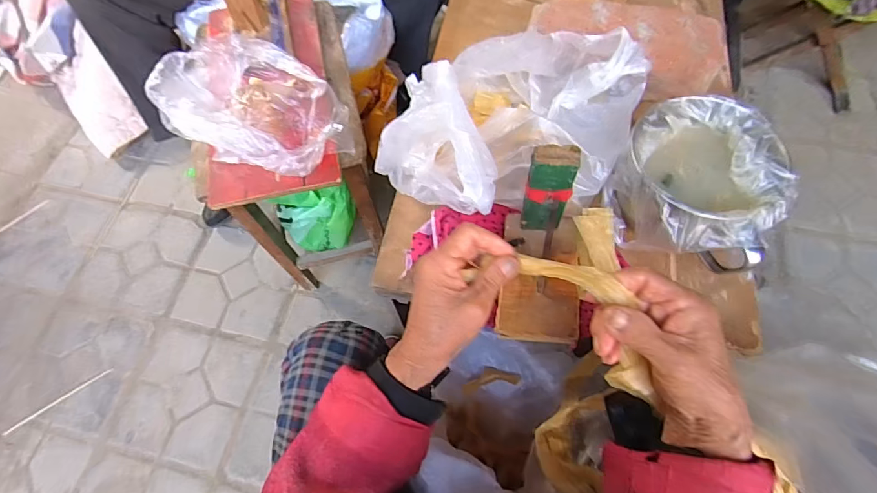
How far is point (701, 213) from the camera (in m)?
0.391
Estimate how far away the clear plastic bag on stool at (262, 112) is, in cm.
54.0
